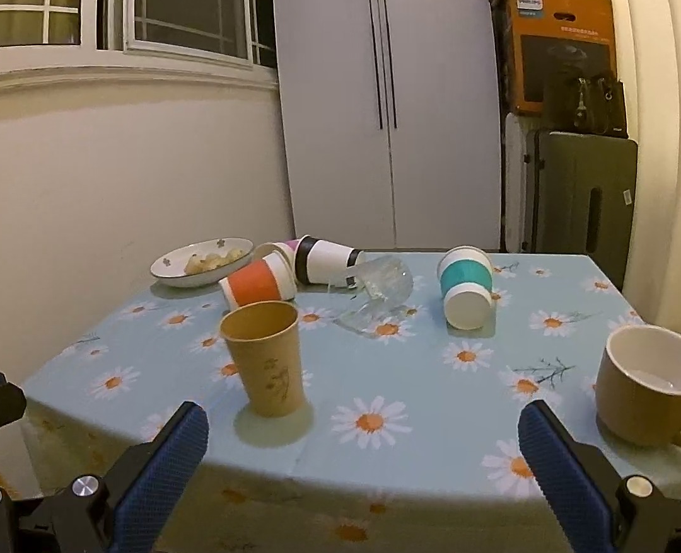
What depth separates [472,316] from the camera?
42.5cm

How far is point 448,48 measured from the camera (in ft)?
4.816

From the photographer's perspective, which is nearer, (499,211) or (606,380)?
(606,380)

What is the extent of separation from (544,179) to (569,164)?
0.116m

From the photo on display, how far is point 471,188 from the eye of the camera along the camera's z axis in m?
1.687

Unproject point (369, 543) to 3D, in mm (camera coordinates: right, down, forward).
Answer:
(22, 225, 270)

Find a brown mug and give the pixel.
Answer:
[652, 385]

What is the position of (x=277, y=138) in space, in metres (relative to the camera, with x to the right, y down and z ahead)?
(-0.319, -0.691, 1.833)

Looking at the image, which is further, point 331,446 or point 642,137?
point 642,137

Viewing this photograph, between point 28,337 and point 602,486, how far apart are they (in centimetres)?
92.7

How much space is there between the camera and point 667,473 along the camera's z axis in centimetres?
18.8

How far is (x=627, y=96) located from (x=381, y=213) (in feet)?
4.069

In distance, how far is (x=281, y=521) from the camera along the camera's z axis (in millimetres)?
287

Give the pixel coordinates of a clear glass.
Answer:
[381, 285]

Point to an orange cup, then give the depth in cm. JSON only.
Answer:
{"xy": [258, 285], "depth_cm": 51.3}

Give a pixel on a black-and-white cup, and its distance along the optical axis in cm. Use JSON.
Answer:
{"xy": [327, 258], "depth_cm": 56.8}

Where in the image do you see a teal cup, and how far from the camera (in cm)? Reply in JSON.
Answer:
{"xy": [465, 288], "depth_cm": 41.7}

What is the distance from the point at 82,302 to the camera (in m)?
0.787

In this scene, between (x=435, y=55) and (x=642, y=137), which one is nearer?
(x=642, y=137)

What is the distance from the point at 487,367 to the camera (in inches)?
14.37

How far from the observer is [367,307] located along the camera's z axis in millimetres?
514

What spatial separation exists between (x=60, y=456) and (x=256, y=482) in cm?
32.6
